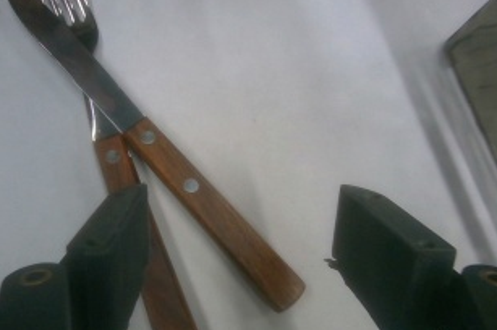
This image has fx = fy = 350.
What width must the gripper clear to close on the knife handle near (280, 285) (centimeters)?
That'd be about 1.4cm.
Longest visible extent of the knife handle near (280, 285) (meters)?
That's around 0.097m.
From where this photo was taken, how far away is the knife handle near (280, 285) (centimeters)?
Somewhere near 13.7cm.
